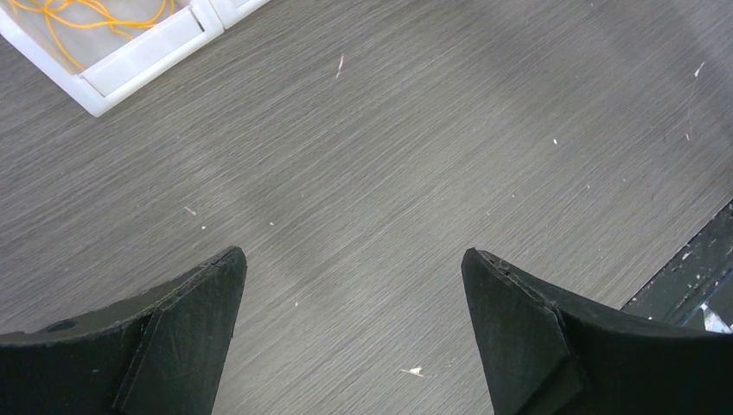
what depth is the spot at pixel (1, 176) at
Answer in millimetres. Close to 283 mm.
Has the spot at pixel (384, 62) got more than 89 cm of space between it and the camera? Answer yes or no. no
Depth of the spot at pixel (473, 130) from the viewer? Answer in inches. Somewhere near 14.9 in.
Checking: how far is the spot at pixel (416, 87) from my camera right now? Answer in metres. 0.368 m from the camera.
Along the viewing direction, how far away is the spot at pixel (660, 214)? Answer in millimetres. 425 mm, roughly.
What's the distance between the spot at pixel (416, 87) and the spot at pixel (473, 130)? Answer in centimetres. Close to 7.2 cm.
